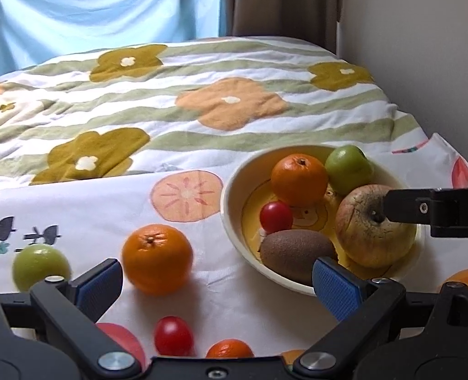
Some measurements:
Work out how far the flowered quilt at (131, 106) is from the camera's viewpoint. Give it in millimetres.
It's roughly 883mm from the lens.
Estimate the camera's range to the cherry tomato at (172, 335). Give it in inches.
9.1in, roughly.
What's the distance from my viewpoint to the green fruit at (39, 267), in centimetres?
About 24.5cm from the camera.
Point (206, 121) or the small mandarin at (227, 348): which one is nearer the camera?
The small mandarin at (227, 348) is closer.
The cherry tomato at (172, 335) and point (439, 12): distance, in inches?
~42.2in
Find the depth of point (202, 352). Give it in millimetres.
243mm from the camera.
